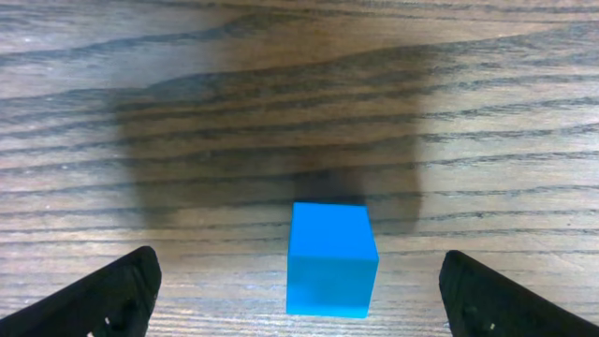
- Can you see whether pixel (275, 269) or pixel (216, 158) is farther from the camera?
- Farther: pixel (275, 269)
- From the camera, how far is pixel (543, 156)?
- It's about 9.6 centimeters away.
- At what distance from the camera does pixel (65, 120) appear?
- Around 9.5 centimeters.
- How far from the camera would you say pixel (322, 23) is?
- 8.1 centimeters.
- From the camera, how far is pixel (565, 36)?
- Looks like 8.0 centimeters.
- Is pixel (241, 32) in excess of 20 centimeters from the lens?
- Nope.
